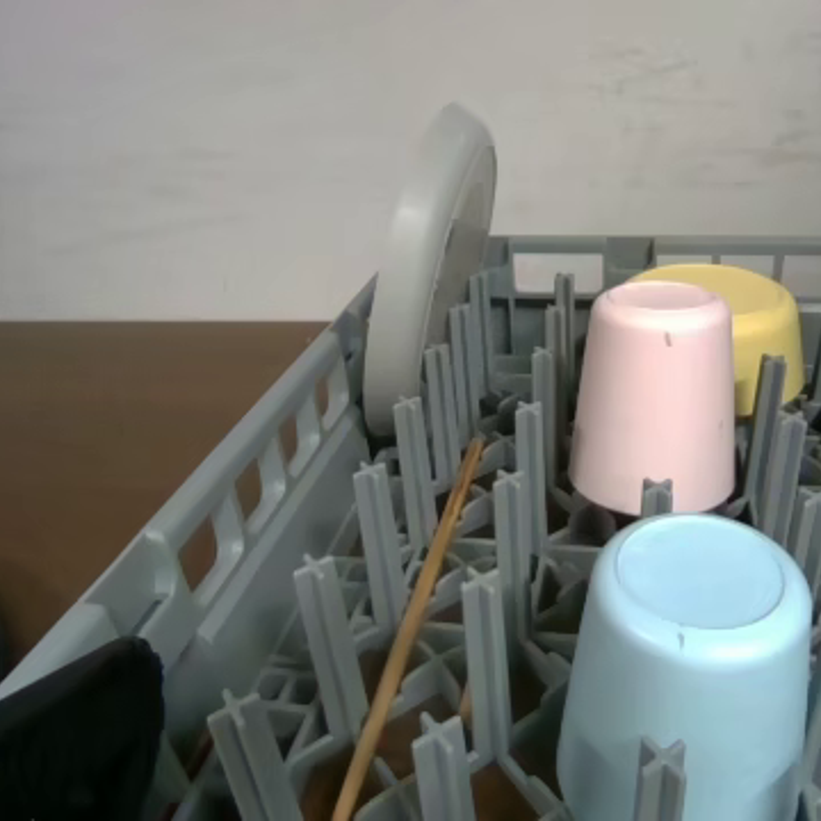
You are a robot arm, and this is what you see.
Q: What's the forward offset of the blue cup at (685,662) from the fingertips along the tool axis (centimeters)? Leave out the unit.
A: 6.5
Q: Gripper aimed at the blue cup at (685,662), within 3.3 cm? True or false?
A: False.
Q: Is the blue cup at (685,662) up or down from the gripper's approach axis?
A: down
